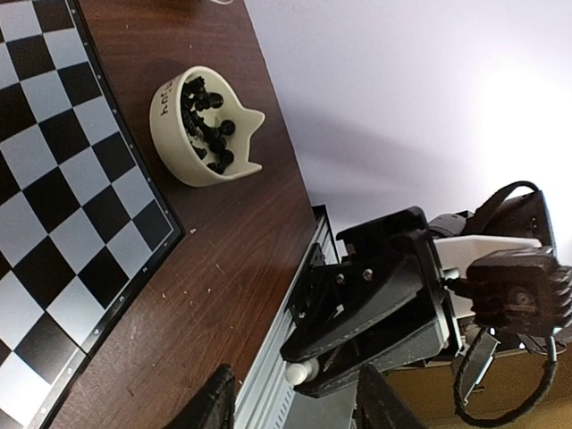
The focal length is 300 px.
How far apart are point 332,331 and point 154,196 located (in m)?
0.181

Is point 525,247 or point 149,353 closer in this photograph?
point 525,247

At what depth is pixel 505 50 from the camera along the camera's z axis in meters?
0.434

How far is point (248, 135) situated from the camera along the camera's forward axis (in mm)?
347

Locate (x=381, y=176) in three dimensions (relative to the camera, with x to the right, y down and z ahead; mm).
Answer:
(189, -102, 629)

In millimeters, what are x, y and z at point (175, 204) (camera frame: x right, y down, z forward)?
(-114, -18, 275)

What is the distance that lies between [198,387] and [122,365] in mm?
93

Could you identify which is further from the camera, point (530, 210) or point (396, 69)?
point (396, 69)

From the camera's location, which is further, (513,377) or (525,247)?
(513,377)

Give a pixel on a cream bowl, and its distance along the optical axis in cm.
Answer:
(180, 147), 24.8 cm

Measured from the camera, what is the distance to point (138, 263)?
204 millimetres

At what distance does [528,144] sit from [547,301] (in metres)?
0.608

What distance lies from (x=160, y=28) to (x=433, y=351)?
0.391m

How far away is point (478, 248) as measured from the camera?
14.4 cm

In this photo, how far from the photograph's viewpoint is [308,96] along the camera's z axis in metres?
0.596

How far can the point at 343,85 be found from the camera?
56.8cm

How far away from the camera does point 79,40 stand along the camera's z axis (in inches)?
6.28

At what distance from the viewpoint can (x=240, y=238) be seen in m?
0.374
